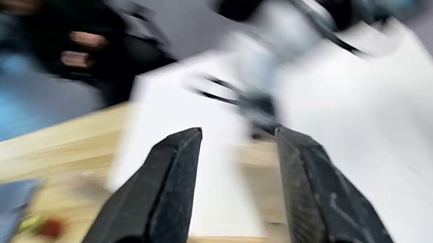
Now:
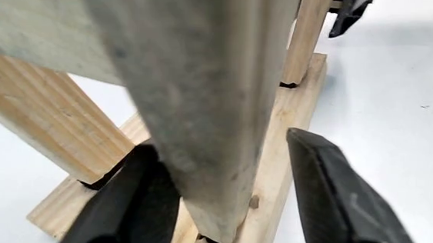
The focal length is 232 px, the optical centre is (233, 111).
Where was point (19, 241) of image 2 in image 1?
out of view
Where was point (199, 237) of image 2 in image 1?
out of view
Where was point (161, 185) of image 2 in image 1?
on the gripper
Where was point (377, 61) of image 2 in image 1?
[329, 115]
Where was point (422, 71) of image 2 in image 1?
[361, 118]
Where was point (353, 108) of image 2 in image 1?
hidden
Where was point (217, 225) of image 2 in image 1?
out of view
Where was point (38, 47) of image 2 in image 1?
out of view
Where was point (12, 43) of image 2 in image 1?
out of view
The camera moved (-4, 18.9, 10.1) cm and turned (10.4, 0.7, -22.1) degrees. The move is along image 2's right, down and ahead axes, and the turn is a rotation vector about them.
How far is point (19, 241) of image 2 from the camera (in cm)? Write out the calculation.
Match in image 1: out of view, so can't triangulate
Estimated depth: about 15.8 cm
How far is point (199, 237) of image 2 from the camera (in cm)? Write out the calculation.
Match in image 1: out of view, so can't triangulate
Estimated depth: about 12.2 cm
